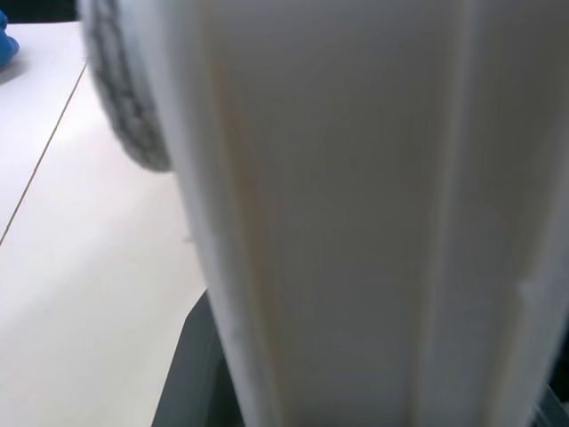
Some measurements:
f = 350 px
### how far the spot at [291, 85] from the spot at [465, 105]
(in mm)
~22 mm

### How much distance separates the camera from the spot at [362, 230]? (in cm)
~5.0 cm

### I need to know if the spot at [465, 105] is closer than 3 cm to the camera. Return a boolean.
false

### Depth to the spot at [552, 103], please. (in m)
~0.042 m

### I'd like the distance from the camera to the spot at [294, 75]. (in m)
~0.042 m

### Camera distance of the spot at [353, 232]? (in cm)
~5.0 cm

